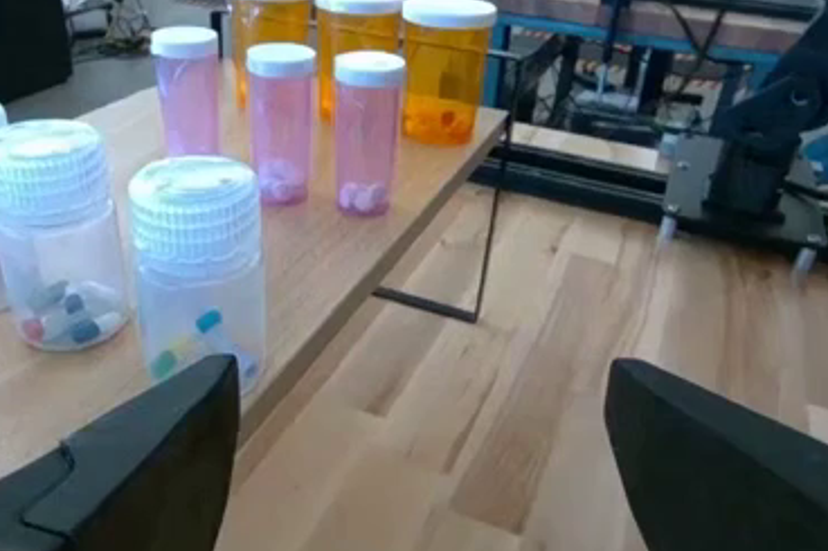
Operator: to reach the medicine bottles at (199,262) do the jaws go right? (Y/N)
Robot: N
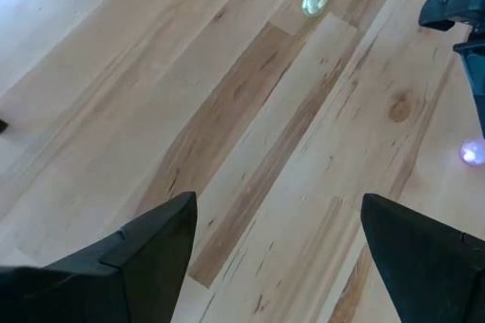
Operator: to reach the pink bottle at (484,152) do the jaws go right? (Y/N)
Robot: Y
